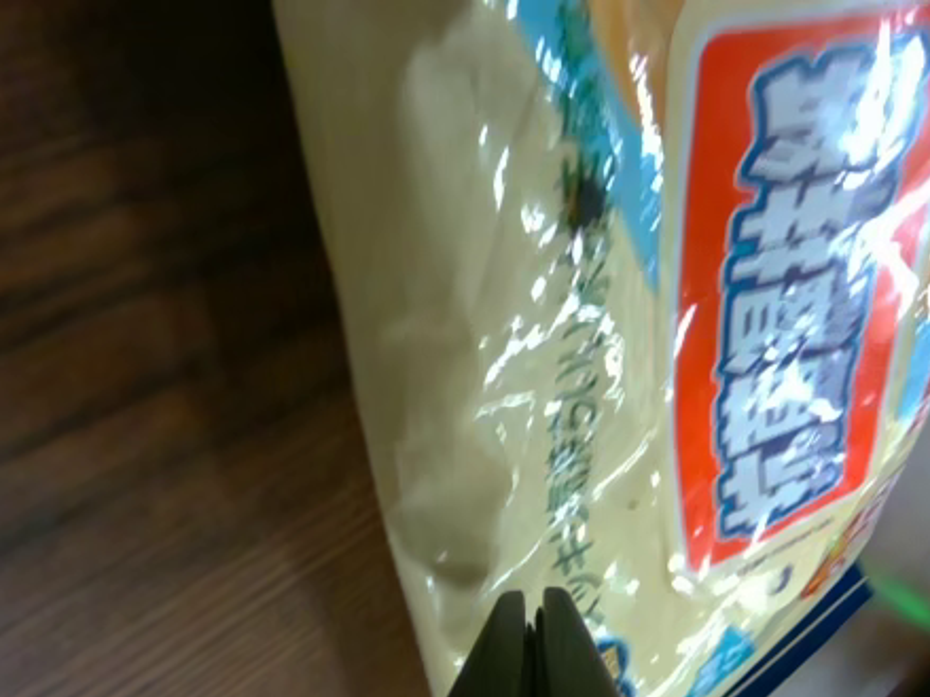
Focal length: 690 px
Is moving up or moving down in the wrist cam view what aims the gripper at the packet? Tell me briefly.
Answer: Go up to aim at the packet.
Right or left: which way to slide the gripper toward the packet? Tell me briefly.
Answer: I'd say right.
By how much should the gripper move forward to bring its tips level with the packet? Tell me briefly.
Answer: About 1.4 centimetres along the axis.
